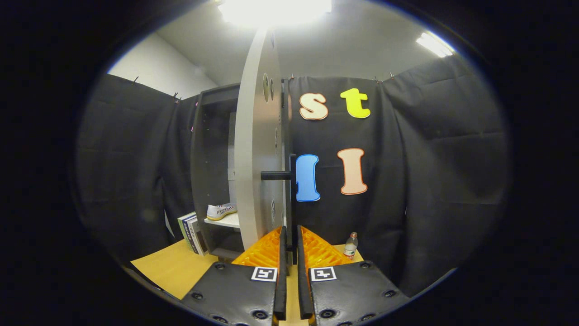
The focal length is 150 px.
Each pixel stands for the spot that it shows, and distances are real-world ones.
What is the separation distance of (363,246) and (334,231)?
0.790 feet

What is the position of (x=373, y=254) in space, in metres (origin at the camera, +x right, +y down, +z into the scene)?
(0.532, 0.651, 0.715)

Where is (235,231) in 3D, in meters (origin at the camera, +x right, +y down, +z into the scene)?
(-0.328, 0.402, 0.724)

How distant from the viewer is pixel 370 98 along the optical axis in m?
0.752

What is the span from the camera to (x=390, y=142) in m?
0.717

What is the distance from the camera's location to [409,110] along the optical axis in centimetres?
61.9

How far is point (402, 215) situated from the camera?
0.687m

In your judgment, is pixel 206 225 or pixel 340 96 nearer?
pixel 206 225

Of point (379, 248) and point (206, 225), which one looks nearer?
point (206, 225)

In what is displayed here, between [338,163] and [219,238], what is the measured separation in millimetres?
760

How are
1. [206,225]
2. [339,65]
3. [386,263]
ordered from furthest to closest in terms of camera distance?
[339,65], [386,263], [206,225]

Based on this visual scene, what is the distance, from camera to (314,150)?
2.660ft

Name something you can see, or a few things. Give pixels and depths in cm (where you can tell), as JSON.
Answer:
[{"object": "door handle", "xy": [292, 199]}, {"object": "shelf", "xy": [225, 221], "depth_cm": 49.2}]

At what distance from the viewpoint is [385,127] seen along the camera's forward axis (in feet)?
2.372

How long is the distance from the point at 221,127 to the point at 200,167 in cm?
29.5

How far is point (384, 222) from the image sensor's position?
0.717m

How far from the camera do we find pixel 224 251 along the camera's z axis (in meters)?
0.514

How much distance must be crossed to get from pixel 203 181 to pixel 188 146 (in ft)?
1.629
